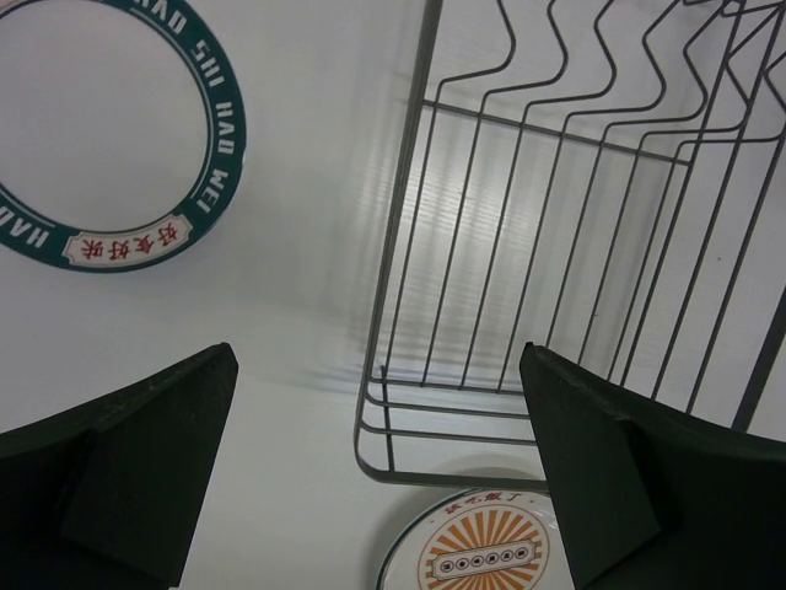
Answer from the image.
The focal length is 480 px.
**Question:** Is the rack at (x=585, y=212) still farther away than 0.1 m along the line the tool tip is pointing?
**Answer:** Yes

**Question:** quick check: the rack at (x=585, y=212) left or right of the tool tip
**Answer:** Right

